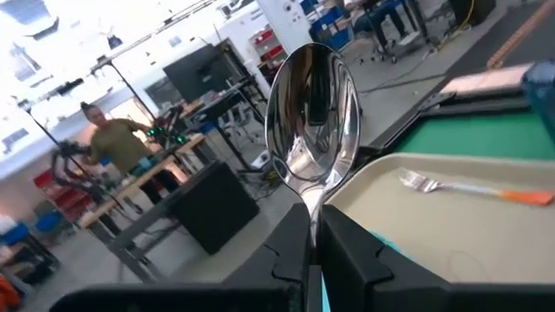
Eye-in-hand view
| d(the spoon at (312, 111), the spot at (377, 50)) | 5.43 m |
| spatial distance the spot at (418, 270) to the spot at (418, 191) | 0.45 m |
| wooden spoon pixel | not in frame |
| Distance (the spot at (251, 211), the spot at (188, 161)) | 0.88 m |
